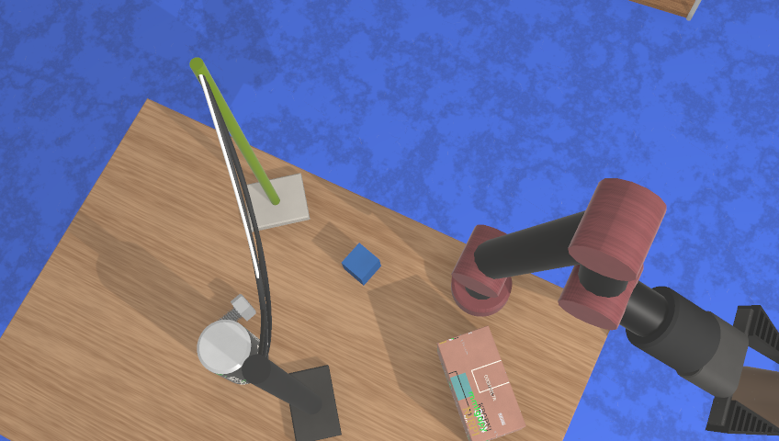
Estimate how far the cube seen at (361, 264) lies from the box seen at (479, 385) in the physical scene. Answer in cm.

Straight line: 22.6cm.

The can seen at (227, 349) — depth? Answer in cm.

It's 103.8cm away.

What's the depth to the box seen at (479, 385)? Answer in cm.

The box seen at (479, 385) sits about 105.3cm away.

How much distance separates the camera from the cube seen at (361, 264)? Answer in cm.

Looks like 114.8cm.

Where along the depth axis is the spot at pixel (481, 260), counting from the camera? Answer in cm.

Somewhere near 97.5cm.

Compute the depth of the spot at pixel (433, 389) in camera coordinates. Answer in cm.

Its depth is about 113.2cm.

